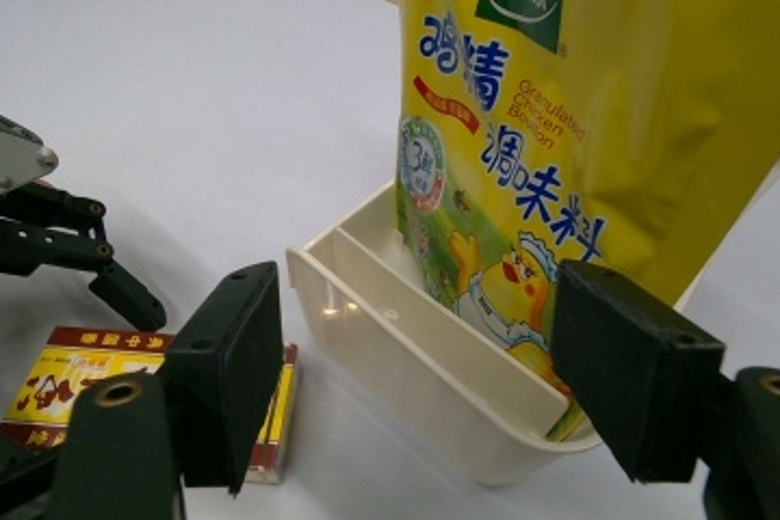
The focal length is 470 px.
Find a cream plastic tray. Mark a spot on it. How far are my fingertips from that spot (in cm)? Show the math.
Where the fingertips would meet: at (413, 287), depth ≈ 11.2 cm
Cream plastic tray: at (449, 382), depth ≈ 14.6 cm
Ahead = object depth - fingertip depth = 14.6 - 11.2 = 3.4 cm
Right of the fingertips ≈ 1.4 cm
Down from the fingertips ≈ 3.2 cm
Total distance = sqrt(ahead^2 + right^2 + down^2) = sqrt(3.4^2 + 1.4^2 + 3.2^2) = 4.9 cm
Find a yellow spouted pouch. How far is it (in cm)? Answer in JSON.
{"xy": [605, 113], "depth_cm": 11.0}
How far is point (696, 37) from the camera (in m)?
0.082
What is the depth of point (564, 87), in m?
0.124
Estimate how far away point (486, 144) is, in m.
0.163
